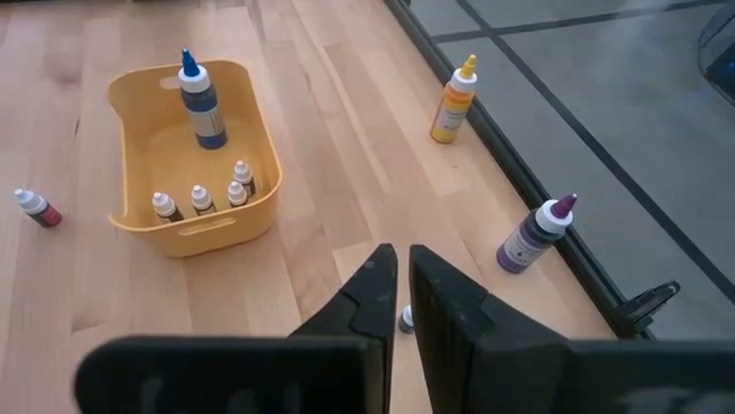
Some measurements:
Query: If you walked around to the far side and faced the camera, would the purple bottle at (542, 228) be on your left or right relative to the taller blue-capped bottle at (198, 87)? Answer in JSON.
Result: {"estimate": "left"}
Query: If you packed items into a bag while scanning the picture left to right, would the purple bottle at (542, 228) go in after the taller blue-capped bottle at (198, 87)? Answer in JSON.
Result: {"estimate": "yes"}
